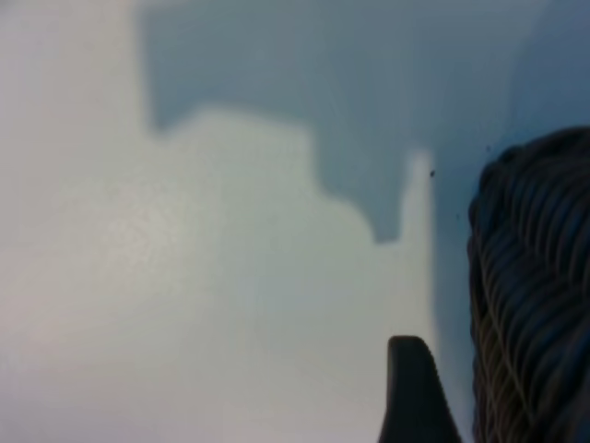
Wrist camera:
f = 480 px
Find out if the spot at (12, 167) is farther than 30 centimeters from the camera
No

Checking: how far is the spot at (5, 212) from my camera right now?
Approx. 14.1 centimeters

How much is the distance from the spot at (5, 212) to the spot at (12, 167)?
Approx. 1.5 centimeters

